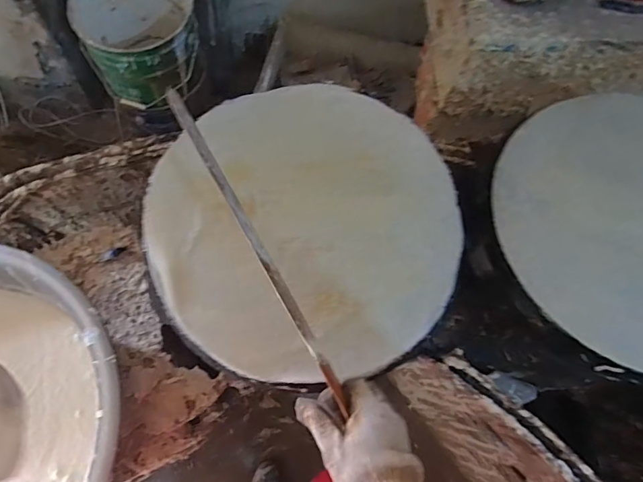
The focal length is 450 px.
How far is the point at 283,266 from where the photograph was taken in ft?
1.754

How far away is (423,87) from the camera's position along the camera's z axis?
1.024 m

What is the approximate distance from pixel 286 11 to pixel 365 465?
1447 millimetres

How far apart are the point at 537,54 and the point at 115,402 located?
819mm

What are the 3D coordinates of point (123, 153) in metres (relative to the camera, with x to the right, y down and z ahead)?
(-0.352, -0.155, 0.771)

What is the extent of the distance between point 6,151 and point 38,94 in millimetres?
433

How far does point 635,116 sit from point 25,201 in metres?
0.956

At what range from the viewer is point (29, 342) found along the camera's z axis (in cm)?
65.4

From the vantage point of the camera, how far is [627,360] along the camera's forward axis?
1.783 feet

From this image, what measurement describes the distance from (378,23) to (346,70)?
17.5 cm

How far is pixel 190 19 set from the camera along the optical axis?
3.674 feet

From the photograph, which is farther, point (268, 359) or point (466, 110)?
point (466, 110)

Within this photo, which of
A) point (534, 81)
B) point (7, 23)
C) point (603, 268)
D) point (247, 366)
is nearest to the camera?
point (247, 366)

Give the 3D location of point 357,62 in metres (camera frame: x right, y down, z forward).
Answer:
(0.121, -0.622, 1.573)

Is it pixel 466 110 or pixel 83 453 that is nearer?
pixel 83 453

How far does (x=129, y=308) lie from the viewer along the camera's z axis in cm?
75.8

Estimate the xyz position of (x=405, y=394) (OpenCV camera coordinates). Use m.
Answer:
(0.237, 0.438, 1.297)

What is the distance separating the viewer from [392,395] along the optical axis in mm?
1325

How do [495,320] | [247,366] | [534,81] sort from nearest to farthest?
[247,366], [495,320], [534,81]

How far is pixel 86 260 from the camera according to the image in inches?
30.90

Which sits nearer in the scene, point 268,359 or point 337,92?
point 268,359

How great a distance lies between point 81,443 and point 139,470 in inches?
4.42

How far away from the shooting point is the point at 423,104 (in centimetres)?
100.3
